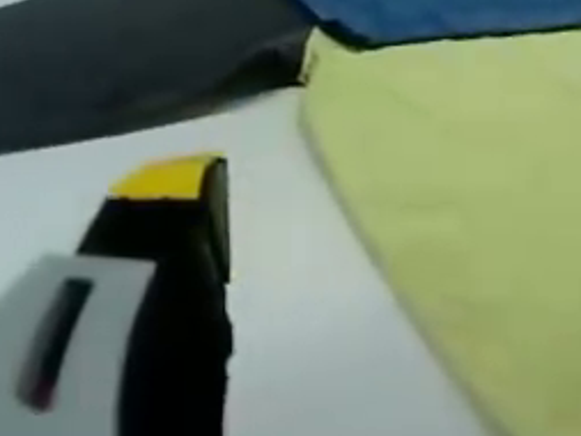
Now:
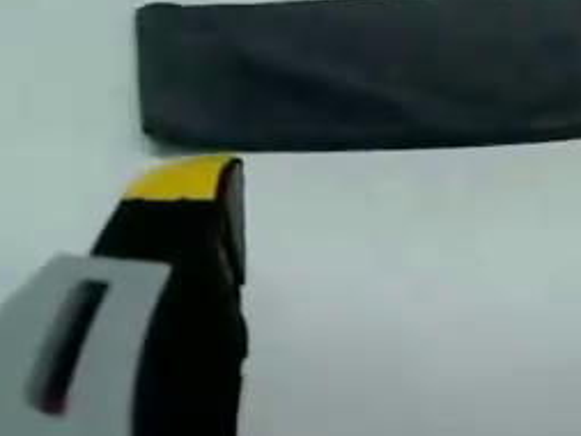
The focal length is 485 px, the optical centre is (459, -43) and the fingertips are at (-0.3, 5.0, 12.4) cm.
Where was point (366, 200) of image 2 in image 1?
out of view
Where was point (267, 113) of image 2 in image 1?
out of view
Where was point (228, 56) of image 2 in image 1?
out of view
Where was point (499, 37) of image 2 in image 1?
[83, 34]
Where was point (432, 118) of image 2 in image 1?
[25, 122]
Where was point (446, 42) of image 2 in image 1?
[36, 47]
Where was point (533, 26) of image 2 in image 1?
[119, 17]
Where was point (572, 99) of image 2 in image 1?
[124, 93]
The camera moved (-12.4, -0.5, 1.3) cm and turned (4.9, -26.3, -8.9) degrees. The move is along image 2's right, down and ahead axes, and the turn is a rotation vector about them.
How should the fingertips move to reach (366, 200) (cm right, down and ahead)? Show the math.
Match in image 1: out of view, so can't triangulate
Depth ~ 16.1 cm
Right of the camera ~ -3.5 cm
Down from the camera ~ 9.0 cm
From the fingertips = (right, down, depth) - fingertips = (-3.5, 9.0, 16.1) - (-0.3, 5.0, 12.4) = (-3.2, 4.0, 3.7) cm
Is that point where the fingertips would close? no
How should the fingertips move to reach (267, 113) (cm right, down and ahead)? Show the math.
Match in image 1: out of view, so can't triangulate
Depth ~ 18.1 cm
Right of the camera ~ -7.9 cm
Down from the camera ~ 6.4 cm
From the fingertips = (right, down, depth) - fingertips = (-7.9, 6.4, 18.1) - (-0.3, 5.0, 12.4) = (-7.6, 1.4, 5.7) cm
Is that point where the fingertips would close? no
